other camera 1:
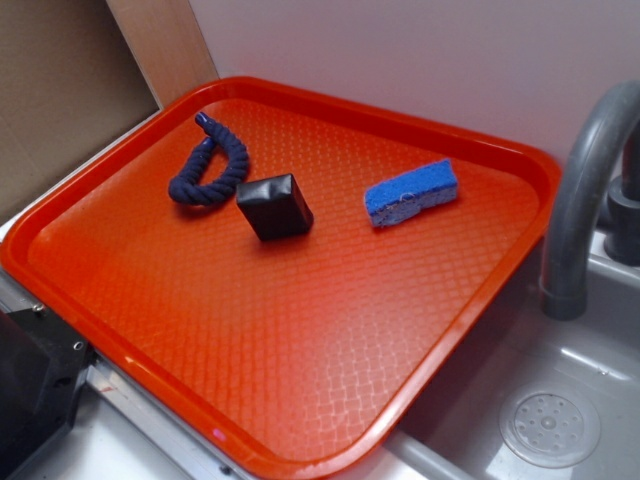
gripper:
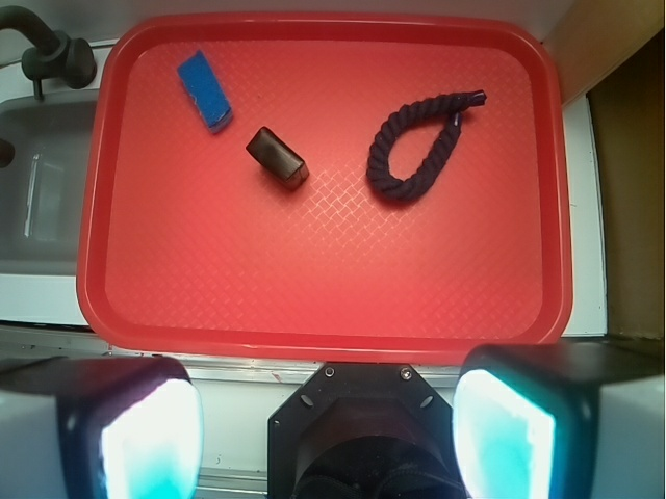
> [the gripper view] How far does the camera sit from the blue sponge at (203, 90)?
Roughly 297 mm
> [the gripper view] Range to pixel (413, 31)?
Roughly 303 mm
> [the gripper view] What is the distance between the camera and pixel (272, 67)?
Roughly 309 mm
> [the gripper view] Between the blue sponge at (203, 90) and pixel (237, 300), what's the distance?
Roughly 187 mm
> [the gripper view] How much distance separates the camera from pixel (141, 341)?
Roughly 281 mm
